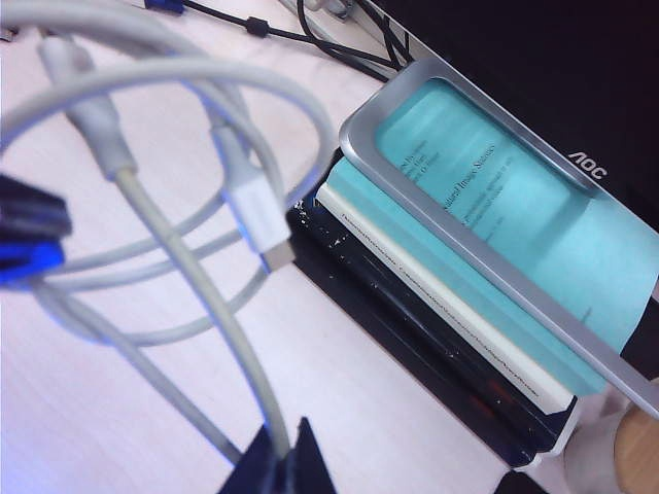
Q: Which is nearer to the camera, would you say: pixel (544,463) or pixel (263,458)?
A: pixel (263,458)
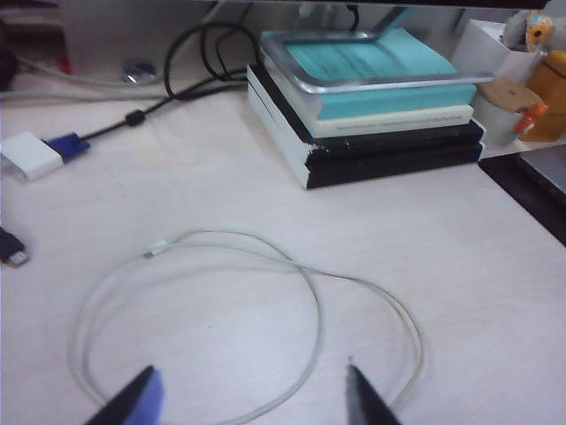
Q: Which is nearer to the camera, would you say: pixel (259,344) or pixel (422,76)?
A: pixel (259,344)
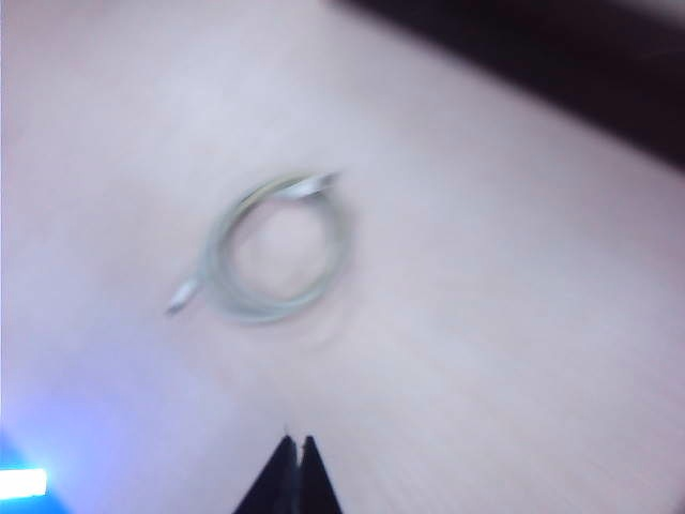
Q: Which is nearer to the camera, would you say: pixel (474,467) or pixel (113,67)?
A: pixel (474,467)
